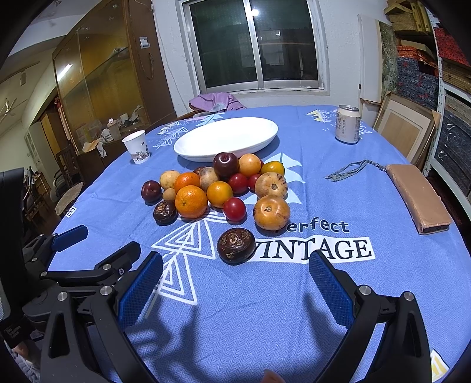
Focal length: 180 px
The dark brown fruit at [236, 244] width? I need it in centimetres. 4.2 cm
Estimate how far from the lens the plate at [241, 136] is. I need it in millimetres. 462 mm
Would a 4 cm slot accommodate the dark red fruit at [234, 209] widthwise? yes
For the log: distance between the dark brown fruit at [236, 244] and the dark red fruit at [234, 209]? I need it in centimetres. 5.5 cm
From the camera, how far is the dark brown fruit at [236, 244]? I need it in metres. 0.190 m
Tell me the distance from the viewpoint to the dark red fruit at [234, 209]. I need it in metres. 0.231 m
